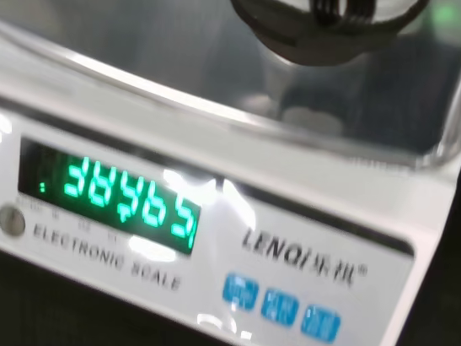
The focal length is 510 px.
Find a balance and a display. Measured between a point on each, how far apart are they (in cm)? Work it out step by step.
Balance: pixel (246, 181), depth ≈ 18.0 cm
Display: pixel (113, 196), depth ≈ 19.6 cm
Gap in the image plane ≈ 5.1 cm
Depth gap = 19.6 - 18.0 = 1.6 cm
Distance = sqrt(gap in the image plane^2 + depth gap^2) = sqrt(5.1^2 + 1.6^2) = 5.3 cm
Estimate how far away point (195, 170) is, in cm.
18.4
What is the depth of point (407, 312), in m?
0.180
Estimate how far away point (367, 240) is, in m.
0.176
